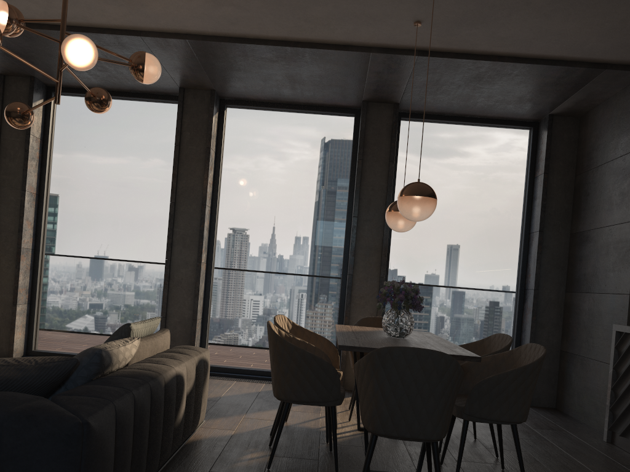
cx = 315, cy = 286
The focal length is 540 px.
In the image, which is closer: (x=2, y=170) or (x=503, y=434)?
(x=503, y=434)

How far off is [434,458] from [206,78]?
14.1ft

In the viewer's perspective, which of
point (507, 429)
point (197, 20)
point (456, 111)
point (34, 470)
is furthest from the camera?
point (456, 111)

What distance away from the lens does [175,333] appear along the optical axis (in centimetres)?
570

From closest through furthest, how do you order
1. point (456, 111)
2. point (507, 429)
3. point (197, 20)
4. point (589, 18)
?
point (589, 18), point (197, 20), point (507, 429), point (456, 111)

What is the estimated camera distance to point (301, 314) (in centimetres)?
593

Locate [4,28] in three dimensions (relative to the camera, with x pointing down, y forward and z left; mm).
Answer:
(-1428, 3014, 1722)

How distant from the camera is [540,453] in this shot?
391 cm

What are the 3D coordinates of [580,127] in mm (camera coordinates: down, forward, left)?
(-1621, 5561, -2717)

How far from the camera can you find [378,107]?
18.5 ft

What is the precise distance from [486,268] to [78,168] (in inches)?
181

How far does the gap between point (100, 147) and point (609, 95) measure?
16.9ft

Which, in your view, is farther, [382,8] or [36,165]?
[36,165]

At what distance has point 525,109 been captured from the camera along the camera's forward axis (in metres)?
5.47

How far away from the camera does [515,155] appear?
5867 millimetres

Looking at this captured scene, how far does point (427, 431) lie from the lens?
100 inches

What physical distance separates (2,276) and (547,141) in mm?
5854

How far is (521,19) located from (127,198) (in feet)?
13.9

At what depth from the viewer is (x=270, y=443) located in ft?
11.6

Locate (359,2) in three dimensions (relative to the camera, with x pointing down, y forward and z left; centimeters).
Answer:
(-197, 377, -31)

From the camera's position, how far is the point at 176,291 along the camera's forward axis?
18.7ft

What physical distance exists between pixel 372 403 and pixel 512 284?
3.82 meters

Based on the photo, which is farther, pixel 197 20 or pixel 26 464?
pixel 197 20
